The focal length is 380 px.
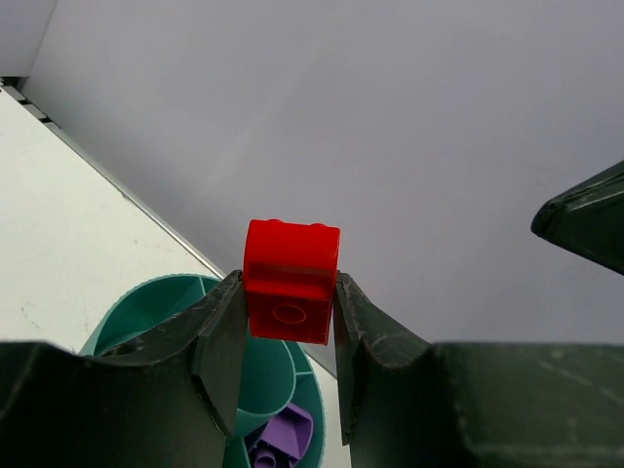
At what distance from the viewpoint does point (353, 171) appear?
400 mm

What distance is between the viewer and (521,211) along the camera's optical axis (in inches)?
14.83

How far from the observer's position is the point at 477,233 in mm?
394

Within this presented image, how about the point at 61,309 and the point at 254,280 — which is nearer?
the point at 254,280

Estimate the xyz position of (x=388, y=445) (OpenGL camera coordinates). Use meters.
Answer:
(0.013, -0.033, -0.060)

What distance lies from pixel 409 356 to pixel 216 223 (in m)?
0.405

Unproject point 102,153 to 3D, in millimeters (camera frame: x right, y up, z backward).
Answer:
(-242, 101, -456)

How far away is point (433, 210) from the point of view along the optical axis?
15.58 inches

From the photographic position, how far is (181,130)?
427mm

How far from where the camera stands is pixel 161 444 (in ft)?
0.214

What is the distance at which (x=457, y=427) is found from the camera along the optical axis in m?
0.035

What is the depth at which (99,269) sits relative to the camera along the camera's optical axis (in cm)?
32.4

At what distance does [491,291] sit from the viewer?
0.412 metres

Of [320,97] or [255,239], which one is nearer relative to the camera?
[255,239]

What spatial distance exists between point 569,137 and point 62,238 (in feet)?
1.498

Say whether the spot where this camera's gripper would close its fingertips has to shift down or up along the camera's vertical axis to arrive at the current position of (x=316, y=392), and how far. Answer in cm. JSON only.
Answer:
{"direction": "down", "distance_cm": 8.8}

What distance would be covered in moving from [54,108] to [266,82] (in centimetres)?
26.7

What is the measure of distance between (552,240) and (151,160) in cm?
42.1

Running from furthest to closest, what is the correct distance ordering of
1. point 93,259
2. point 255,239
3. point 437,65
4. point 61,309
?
point 437,65 → point 93,259 → point 61,309 → point 255,239

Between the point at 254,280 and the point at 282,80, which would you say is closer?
the point at 254,280

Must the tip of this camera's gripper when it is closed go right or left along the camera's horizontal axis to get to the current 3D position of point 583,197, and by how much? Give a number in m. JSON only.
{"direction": "right", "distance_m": 0.105}

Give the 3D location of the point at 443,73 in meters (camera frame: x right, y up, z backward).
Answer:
(0.128, 0.151, -0.350)

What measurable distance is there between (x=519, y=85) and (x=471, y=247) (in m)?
0.160

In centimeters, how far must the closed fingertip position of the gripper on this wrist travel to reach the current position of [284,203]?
28.5

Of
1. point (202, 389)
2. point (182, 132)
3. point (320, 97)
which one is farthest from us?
point (182, 132)

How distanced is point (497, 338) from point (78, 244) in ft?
1.442

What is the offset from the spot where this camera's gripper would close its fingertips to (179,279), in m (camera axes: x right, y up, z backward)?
(-0.076, -0.010, -0.100)
